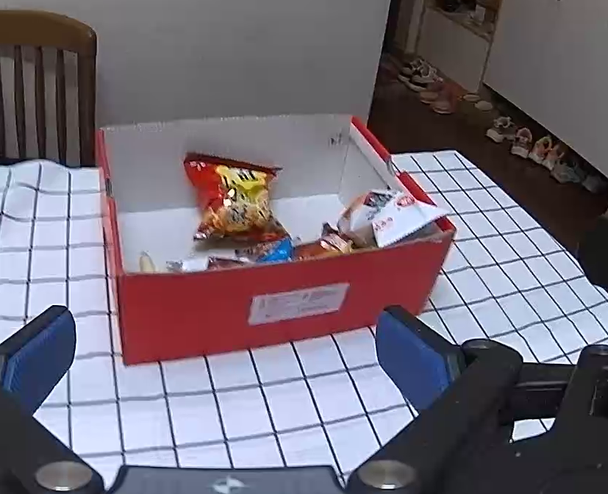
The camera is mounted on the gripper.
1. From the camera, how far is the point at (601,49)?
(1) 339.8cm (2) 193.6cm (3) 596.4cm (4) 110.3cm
(2) 193.6cm
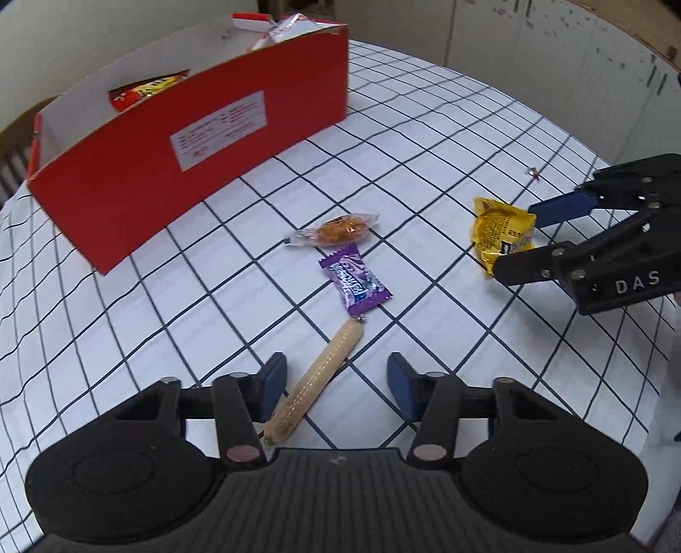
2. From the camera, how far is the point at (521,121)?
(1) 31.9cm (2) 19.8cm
(1) 31.9cm
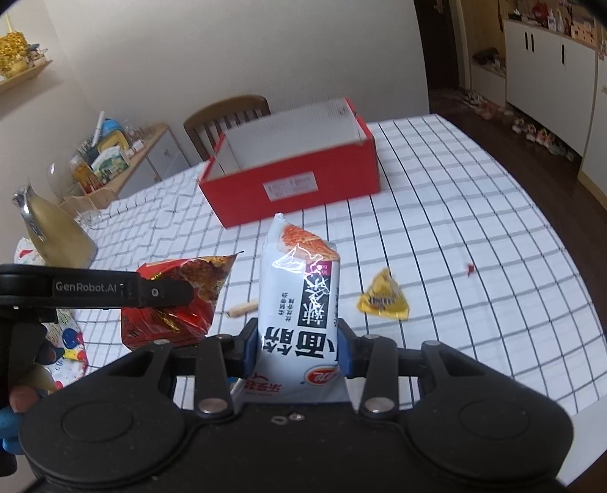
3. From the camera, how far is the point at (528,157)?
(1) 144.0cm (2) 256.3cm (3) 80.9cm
(1) 144.0cm
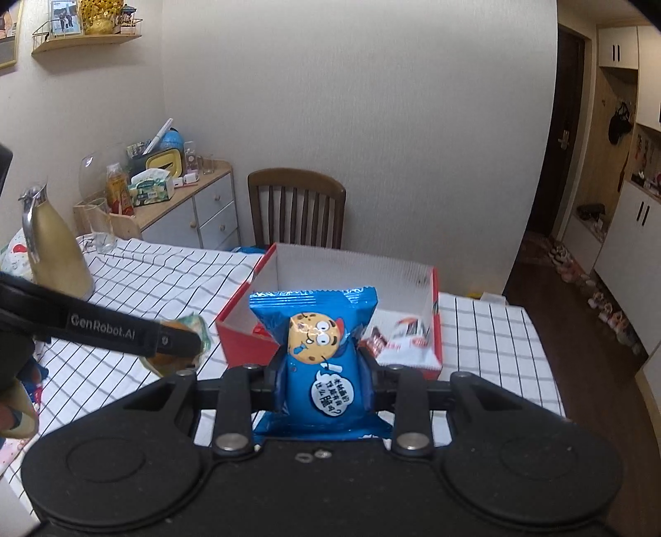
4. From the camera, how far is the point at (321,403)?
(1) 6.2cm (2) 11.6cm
(2) 11.6cm
